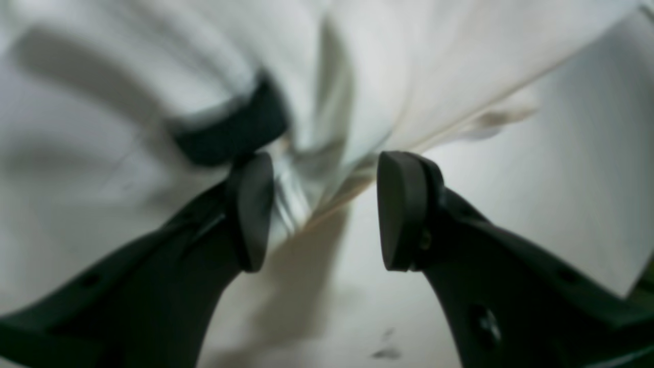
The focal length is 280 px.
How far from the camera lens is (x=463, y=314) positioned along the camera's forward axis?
7.6cm

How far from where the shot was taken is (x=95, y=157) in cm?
13.7

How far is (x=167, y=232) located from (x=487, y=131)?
0.515ft

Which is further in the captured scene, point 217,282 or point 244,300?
point 244,300

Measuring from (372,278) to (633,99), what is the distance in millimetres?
180

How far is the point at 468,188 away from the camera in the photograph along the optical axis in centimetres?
15.4

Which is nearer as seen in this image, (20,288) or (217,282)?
(217,282)

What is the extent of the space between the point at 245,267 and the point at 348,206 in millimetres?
65

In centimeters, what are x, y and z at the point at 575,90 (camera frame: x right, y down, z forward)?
(13.6, -5.4, 15.3)

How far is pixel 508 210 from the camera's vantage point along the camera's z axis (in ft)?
0.511

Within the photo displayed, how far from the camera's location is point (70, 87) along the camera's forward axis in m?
0.134

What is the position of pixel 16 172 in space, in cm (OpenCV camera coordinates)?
(-15.7, -0.7, 13.4)

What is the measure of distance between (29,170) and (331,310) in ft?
0.550

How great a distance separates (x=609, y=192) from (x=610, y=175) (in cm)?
1.0

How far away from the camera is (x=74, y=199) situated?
0.137 metres

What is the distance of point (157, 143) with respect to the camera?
0.139 metres

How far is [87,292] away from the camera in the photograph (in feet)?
0.171

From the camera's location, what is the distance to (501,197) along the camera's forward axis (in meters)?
0.155

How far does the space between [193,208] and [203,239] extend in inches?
0.47

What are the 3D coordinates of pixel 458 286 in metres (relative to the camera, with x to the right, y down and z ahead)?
(0.035, 0.028, 0.078)
